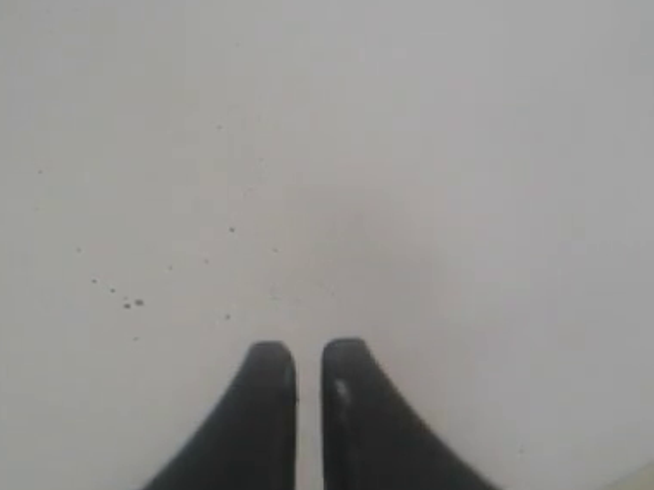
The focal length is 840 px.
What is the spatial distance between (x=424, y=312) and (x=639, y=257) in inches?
8.50

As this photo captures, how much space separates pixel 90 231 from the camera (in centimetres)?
58.7

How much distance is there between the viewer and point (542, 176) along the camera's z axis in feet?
2.349

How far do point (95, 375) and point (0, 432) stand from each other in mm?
71

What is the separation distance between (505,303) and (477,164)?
0.127 m

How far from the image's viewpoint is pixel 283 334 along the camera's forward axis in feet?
2.149

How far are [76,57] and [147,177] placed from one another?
0.312 feet

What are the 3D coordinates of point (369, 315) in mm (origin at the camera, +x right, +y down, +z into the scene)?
(34, 56, 684)

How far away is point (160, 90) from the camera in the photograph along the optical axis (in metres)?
0.592

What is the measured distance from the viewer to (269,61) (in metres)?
0.616

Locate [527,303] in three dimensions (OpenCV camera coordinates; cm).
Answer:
(17.3, 5.0, 74.2)

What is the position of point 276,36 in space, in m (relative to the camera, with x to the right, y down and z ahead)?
(-0.037, -0.153, 0.616)

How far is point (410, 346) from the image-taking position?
2.316 feet

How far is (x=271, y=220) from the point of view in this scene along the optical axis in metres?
0.635

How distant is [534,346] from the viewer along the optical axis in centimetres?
75.4

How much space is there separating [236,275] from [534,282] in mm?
270

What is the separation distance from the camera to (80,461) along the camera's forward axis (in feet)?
1.995

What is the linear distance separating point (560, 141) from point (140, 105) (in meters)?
0.351
